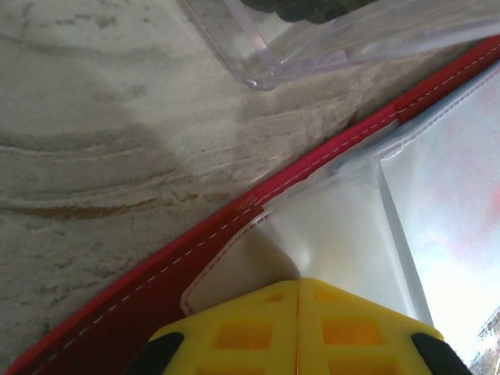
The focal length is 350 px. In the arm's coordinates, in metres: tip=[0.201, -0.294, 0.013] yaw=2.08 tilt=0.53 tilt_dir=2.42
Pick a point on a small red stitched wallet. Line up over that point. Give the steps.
Small red stitched wallet: pixel (94, 344)
Where the gripper would land: (289, 290)
Gap right in the image: about -0.047 m
Gap up in the image: about 0.003 m
Image right, in the arm's axes = (cos(yaw), sin(yaw)) = (cos(2.08), sin(2.08)) = (-0.487, 0.873)
Image up, in the arm's axes = (-sin(yaw), cos(yaw)) = (-0.873, -0.487)
Move = gap right * image right + gap up * image up = -0.047 * (-0.487, 0.873) + 0.003 * (-0.873, -0.487) = (0.020, -0.042) m
Goal = tip + move = (0.201, -0.294) + (0.020, -0.042) = (0.221, -0.336) m
Length of the move = sqrt(0.020^2 + (-0.042)^2) = 0.047 m
Lined up already (within 0.02 m)? 0.047 >= 0.02, so no
